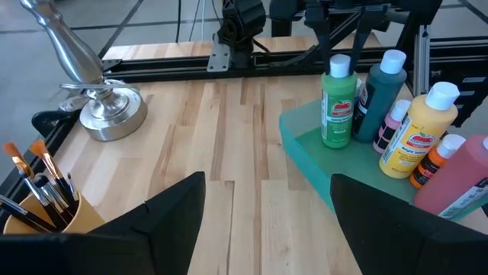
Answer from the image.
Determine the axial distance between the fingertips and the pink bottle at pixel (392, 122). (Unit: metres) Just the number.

0.261

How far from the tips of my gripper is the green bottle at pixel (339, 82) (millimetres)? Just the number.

277

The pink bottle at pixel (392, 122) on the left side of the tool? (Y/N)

N

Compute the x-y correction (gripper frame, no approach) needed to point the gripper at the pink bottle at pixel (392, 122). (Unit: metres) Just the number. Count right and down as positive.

(0.210, 0.047)

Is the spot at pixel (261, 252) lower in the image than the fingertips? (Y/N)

Y

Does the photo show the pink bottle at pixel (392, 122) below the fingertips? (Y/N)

N

